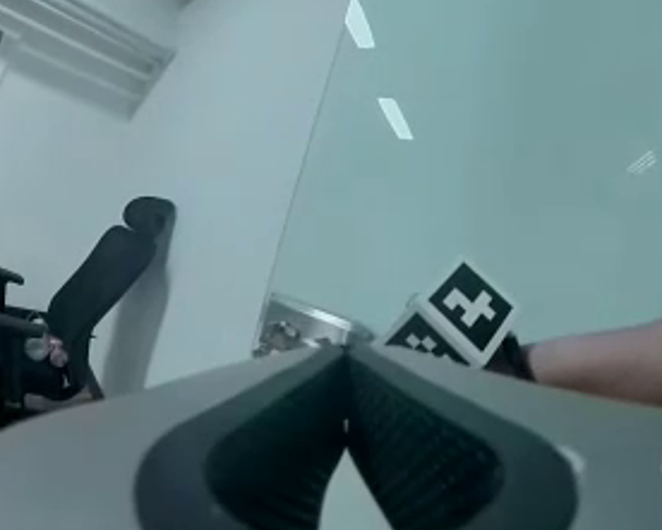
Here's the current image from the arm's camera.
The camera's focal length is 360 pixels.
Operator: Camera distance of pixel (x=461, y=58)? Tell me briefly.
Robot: Pixel (x=461, y=58) has a depth from the camera of 399 mm.
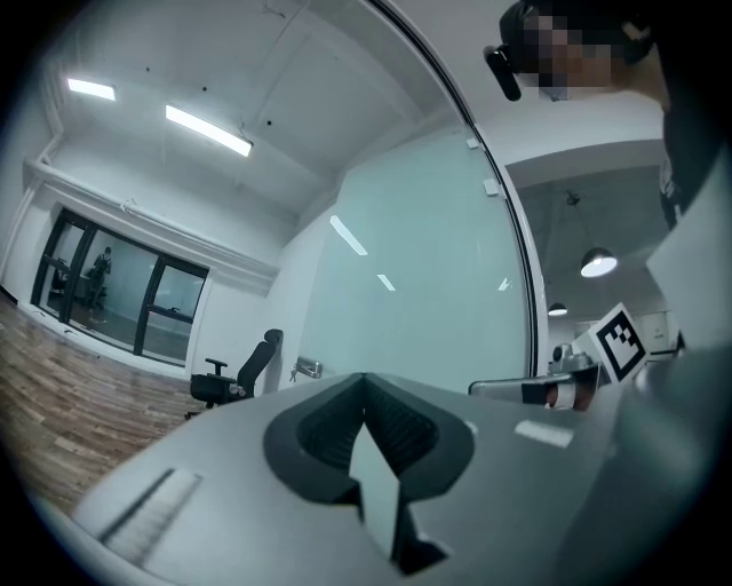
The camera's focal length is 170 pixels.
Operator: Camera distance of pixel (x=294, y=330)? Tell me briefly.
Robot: Pixel (x=294, y=330) has a depth from the camera of 1401 mm.
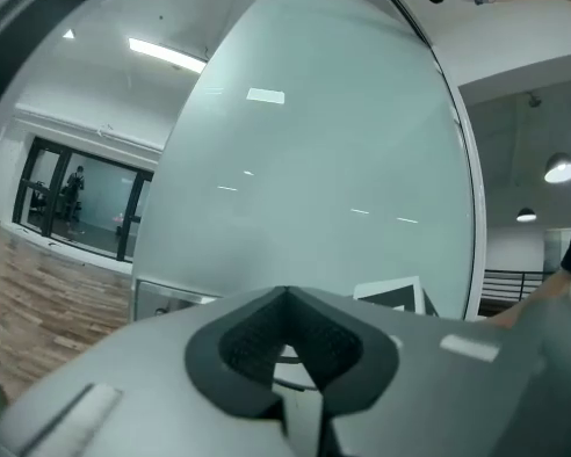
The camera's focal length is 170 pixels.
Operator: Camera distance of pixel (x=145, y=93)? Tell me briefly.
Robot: Pixel (x=145, y=93) has a depth from the camera of 1717 mm.
